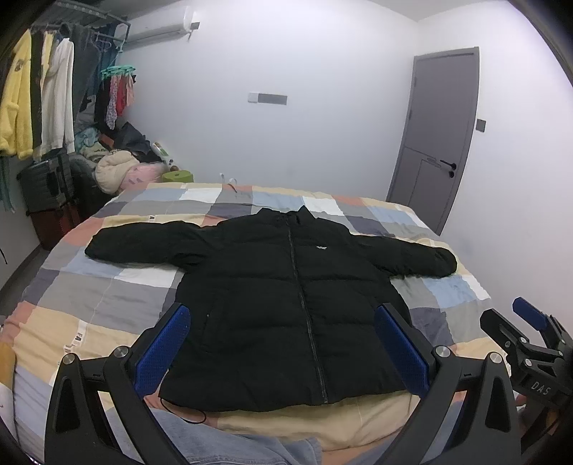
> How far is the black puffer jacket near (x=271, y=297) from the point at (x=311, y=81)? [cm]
Approx. 195cm.
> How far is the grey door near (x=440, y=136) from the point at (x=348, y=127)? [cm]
Approx. 88cm.
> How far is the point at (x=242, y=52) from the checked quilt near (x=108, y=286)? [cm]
Approx. 205cm.
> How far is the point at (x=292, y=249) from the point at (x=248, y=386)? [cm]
Approx. 45cm.
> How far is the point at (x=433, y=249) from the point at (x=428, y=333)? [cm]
Approx. 42cm.
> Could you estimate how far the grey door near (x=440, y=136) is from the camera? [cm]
Approx. 132cm.
